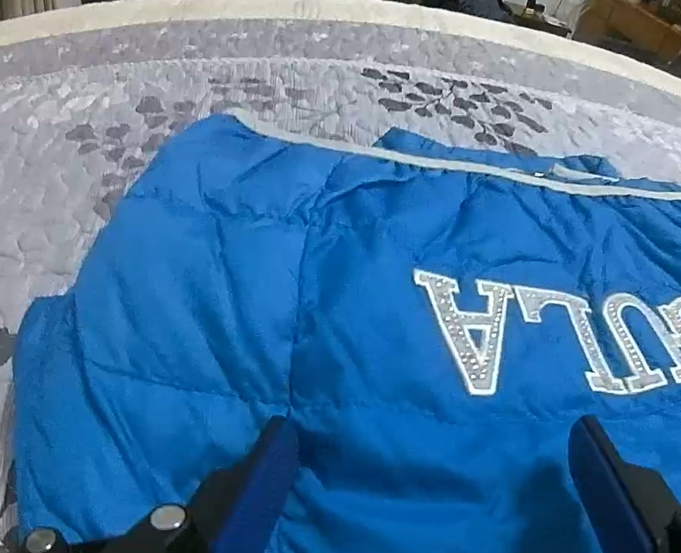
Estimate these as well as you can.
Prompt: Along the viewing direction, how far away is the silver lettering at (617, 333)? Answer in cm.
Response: 16.6

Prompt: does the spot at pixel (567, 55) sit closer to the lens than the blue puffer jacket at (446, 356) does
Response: nope

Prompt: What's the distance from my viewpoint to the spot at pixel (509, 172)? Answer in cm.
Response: 24.8

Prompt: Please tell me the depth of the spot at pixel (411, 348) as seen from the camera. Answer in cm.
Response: 15.4

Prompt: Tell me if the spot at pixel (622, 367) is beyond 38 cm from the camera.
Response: nope

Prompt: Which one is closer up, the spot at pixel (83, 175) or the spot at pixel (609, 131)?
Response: spot at pixel (83, 175)

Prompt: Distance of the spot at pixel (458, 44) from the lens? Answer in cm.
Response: 51.8

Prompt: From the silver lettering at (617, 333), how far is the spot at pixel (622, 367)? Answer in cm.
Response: 1.7

